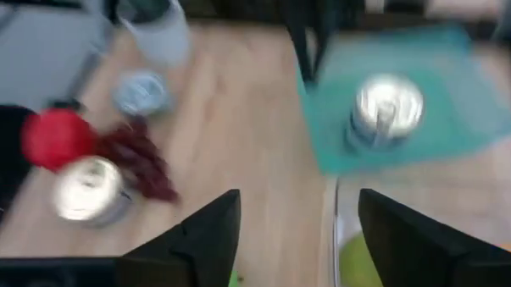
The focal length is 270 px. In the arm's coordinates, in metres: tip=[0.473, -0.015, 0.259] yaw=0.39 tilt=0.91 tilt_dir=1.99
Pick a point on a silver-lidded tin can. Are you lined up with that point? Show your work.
Silver-lidded tin can: pixel (91, 195)
Spot straight below the gripper: (287, 279)
Gap right in the picture ≈ -0.236 m
Gap up in the picture ≈ 0.085 m
Picture right, in the arm's axes = (cos(yaw), sin(yaw)) = (cos(0.39), sin(0.39)) = (0.925, 0.380)
Picture up, in the arm's axes = (-sin(yaw), cos(yaw)) = (-0.380, 0.925)
Move = gap right × picture right + gap up × picture up = -0.236 × (0.925, 0.380) + 0.085 × (-0.380, 0.925) = (-0.251, -0.011) m
Target = tip + move = (0.473, -0.015) + (-0.251, -0.011) = (0.222, -0.026) m
Distance to move = √((-0.251)² + (-0.011)²) = 0.251 m
Lined up (within 0.02 m)? 0.251 ≥ 0.02, so no
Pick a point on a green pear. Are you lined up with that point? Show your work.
Green pear: pixel (360, 279)
Spot straight below the gripper: (287, 279)
Gap right in the picture ≈ 0.073 m
Gap up in the picture ≈ -0.006 m
Picture right, in the arm's axes = (cos(yaw), sin(yaw)) = (cos(0.39), sin(0.39)) = (0.925, 0.380)
Picture up, in the arm's axes = (-sin(yaw), cos(yaw)) = (-0.380, 0.925)
Move = gap right × picture right + gap up × picture up = 0.073 × (0.925, 0.380) + (-0.006) × (-0.380, 0.925) = (0.070, 0.022) m
Target = tip + move = (0.473, -0.015) + (0.070, 0.022) = (0.543, 0.007) m
Distance to move = √(0.070² + 0.022²) = 0.073 m
Lined up (within 0.02 m)? 0.073 ≥ 0.02, so no
